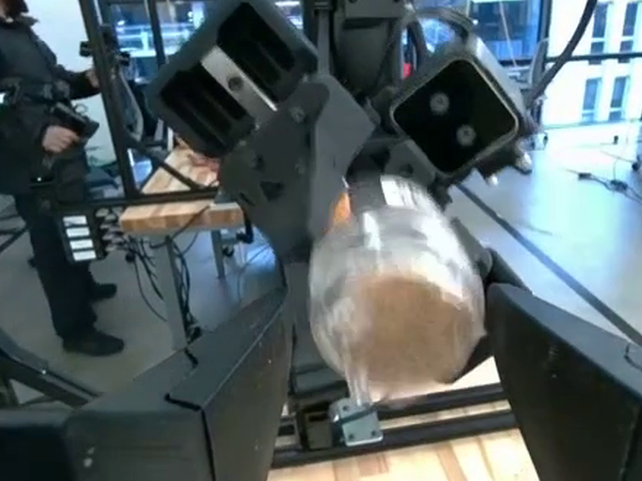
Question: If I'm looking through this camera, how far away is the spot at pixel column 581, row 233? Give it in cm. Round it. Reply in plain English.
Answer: Relative to the camera, the spot at pixel column 581, row 233 sits at a depth of 325 centimeters.

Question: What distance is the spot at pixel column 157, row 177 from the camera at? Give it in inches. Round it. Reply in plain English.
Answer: The spot at pixel column 157, row 177 sits 75 inches from the camera.

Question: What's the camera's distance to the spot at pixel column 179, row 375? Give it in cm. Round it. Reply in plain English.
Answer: The camera sees the spot at pixel column 179, row 375 at a depth of 7 centimeters.

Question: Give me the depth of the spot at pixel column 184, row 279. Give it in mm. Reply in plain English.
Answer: The spot at pixel column 184, row 279 is at a depth of 1842 millimeters.

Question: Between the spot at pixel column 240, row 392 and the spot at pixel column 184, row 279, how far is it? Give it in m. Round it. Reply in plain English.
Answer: As the crow flies, the spot at pixel column 184, row 279 to the spot at pixel column 240, row 392 is 1.84 meters.

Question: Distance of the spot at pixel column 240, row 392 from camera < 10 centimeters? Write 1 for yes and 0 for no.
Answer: 1

